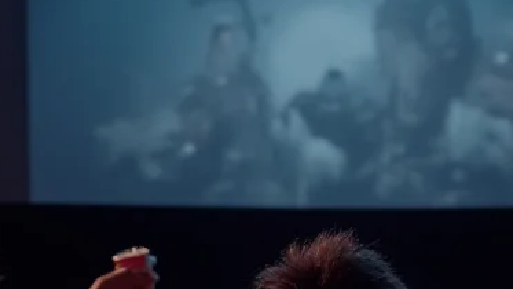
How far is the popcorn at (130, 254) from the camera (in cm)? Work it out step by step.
Endpoints: (111, 260), (149, 249)
Actual size ≈ 9.8 cm
Apparent size = √((149 - 111)² + (260 - 249)²) = 40 px
Focal length ≈ 1190 px
Depth = focal length · actual size / apparent size = 1190 · 9.8 / 40 = 291.6 cm
